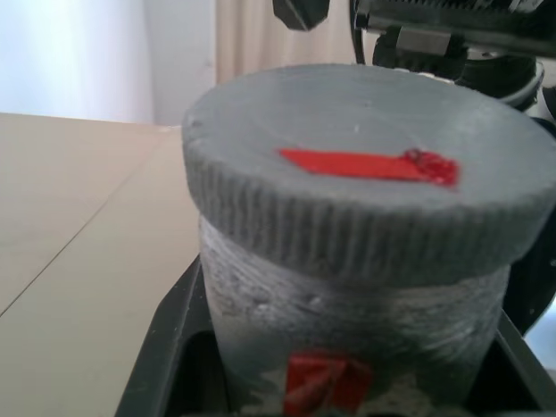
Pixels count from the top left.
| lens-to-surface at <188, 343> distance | 6.0cm |
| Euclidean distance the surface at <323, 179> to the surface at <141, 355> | 4.2cm |
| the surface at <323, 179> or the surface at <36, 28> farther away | The surface at <36, 28> |
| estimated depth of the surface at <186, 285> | 7.0cm |
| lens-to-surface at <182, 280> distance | 7.2cm |
